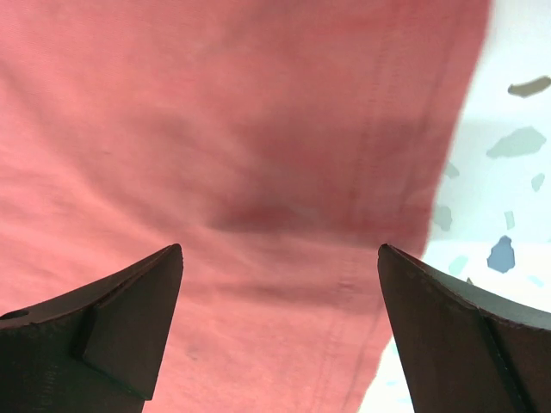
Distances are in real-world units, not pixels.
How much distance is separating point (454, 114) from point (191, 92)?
0.10m

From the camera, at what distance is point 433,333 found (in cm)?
9.5

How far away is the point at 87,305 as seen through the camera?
80mm

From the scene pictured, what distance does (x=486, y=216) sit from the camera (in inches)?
5.94

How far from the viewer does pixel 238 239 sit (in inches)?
6.58

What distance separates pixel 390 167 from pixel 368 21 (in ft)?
0.18

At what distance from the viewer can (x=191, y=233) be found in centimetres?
16.9

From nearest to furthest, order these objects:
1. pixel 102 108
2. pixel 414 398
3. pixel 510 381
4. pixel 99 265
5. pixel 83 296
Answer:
pixel 510 381, pixel 83 296, pixel 414 398, pixel 102 108, pixel 99 265

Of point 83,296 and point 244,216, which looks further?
point 244,216

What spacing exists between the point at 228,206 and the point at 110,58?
0.08m

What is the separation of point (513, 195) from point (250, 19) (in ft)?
0.42

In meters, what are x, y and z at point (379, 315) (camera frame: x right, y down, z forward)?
(0.052, 0.056, 0.183)

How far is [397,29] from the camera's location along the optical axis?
117mm

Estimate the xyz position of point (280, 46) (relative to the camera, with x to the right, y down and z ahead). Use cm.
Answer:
(-0.1, -6.1, 12.3)

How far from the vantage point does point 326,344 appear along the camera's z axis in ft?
0.65

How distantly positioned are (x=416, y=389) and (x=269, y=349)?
0.377 feet

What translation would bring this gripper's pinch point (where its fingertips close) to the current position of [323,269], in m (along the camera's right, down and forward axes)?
(0.022, 0.011, 0.020)

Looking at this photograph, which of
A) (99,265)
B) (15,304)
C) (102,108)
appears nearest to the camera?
(102,108)

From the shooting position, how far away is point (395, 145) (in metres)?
0.14

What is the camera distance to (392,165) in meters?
0.14

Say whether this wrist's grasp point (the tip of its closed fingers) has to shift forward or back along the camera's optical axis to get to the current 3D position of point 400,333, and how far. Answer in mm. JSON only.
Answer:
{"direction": "back", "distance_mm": 28}

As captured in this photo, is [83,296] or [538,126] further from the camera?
[538,126]

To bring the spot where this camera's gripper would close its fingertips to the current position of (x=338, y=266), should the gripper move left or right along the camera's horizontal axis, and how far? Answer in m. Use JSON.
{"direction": "right", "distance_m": 0.029}

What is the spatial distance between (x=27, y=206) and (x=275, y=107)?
0.14 metres

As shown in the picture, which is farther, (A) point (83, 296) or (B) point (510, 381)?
(A) point (83, 296)

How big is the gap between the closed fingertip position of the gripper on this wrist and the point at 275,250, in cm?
1.8

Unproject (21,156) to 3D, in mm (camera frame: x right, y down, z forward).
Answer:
(-123, -26, 157)
